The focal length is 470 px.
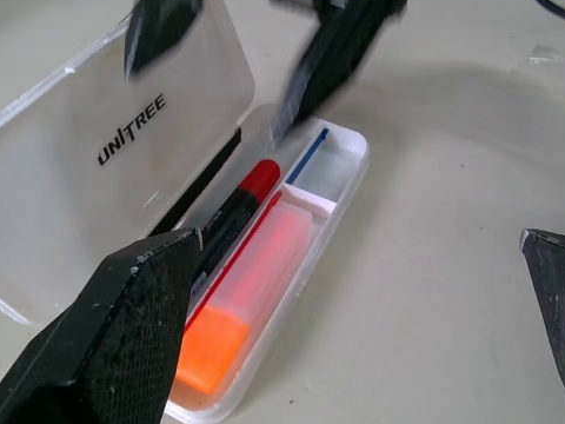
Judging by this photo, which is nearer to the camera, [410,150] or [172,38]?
[172,38]

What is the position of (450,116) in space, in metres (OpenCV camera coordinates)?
(0.125, -0.072, 0.338)

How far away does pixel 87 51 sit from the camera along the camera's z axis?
21.3 cm

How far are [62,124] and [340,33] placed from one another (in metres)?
0.130

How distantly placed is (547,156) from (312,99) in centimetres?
23.2

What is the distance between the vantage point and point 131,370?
0.227ft

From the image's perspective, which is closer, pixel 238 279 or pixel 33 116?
pixel 33 116

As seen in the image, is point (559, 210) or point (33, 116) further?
point (559, 210)

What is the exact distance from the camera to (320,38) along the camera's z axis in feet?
0.563

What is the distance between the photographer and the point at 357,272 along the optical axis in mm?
261

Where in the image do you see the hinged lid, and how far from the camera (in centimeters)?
(72, 178), 22.5 centimeters

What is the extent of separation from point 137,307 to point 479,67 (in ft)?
1.247

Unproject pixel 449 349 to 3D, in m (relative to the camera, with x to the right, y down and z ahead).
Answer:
(0.085, 0.070, 0.233)

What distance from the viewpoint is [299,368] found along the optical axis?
23.0 centimetres

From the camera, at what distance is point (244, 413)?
0.218 meters

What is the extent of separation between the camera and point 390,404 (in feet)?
0.716

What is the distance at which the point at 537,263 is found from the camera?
0.092 meters

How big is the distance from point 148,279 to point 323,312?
0.595 feet
